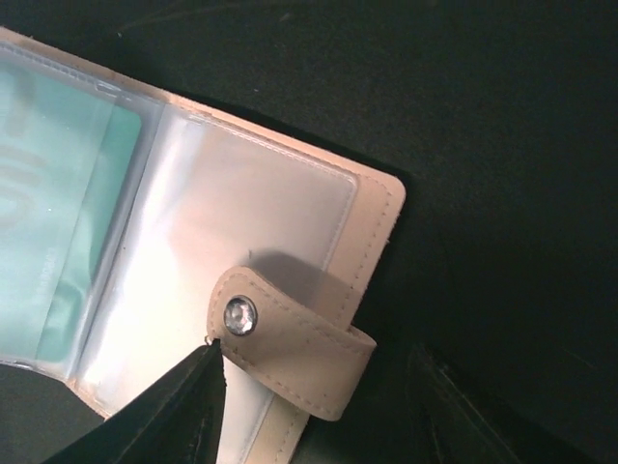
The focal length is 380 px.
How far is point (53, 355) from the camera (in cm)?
12.3
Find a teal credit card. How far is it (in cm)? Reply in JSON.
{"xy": [68, 140], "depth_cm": 11.4}
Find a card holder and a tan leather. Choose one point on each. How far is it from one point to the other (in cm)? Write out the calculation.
Card holder: at (228, 207), depth ≈ 10.7 cm
Tan leather: at (312, 362), depth ≈ 9.1 cm
Offset across the image ≈ 4.5 cm
Depth offset = 10.7 − 9.1 = 1.6 cm
Total distance = √(offset across the image² + depth offset²) = √(4.5² + 1.6²) = 4.8 cm
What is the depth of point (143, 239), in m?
0.115
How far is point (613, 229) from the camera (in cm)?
8.6
